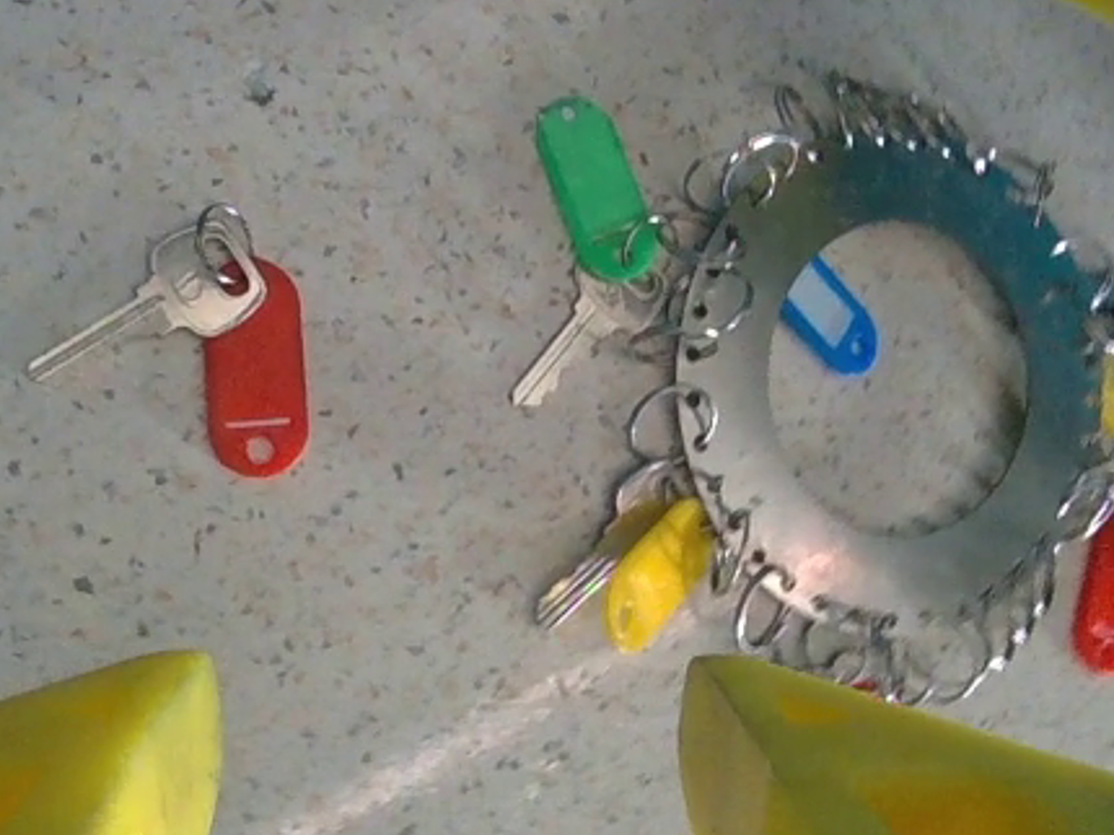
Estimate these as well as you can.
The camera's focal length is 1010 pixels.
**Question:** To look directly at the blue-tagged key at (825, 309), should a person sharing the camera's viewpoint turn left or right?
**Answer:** right

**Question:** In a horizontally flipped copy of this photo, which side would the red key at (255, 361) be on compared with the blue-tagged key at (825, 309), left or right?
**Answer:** right

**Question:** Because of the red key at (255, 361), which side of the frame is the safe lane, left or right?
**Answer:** right

